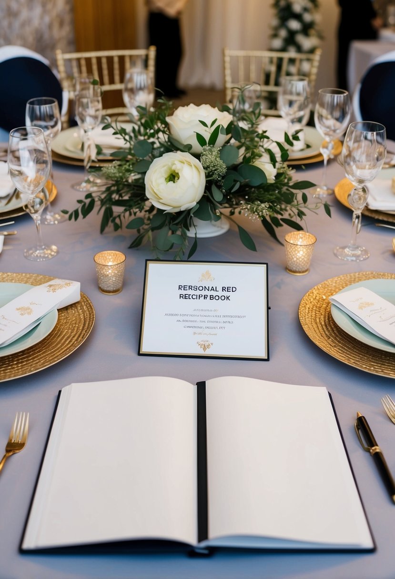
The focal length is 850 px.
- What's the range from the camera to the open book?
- 1.07 m
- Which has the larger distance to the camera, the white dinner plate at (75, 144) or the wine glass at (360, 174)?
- The white dinner plate
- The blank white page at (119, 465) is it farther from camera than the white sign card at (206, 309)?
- No
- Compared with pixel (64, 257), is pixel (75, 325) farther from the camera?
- No
